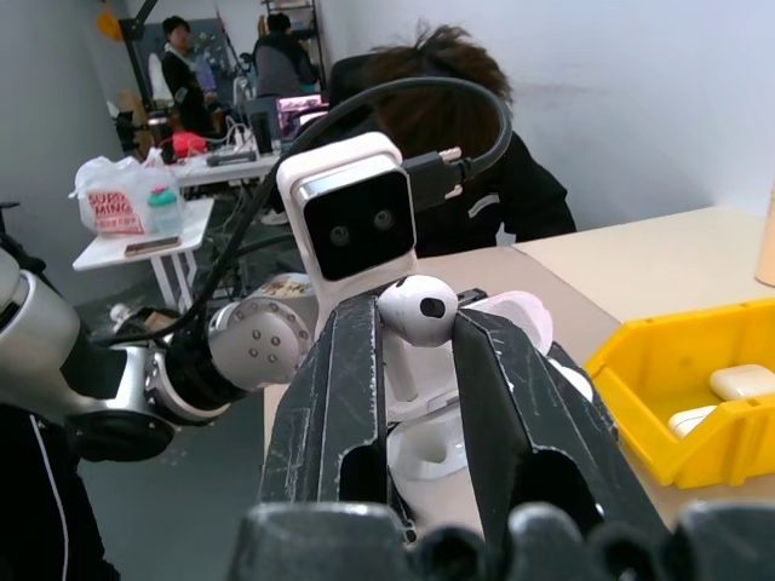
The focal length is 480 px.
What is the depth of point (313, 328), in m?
0.273
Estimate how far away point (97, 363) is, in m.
0.294
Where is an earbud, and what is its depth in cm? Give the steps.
Position in the image: (418, 308)
Opposite edges: (409, 343), (424, 276)
Size in pixels = sqrt((424 - 409)^2 + (343 - 276)^2) = 69 px
True size: about 1.5 cm
Distance from the camera = focal length * true size / size in pixels = 480 * 1.5 / 69 = 10.4 cm
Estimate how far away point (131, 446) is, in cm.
30.4
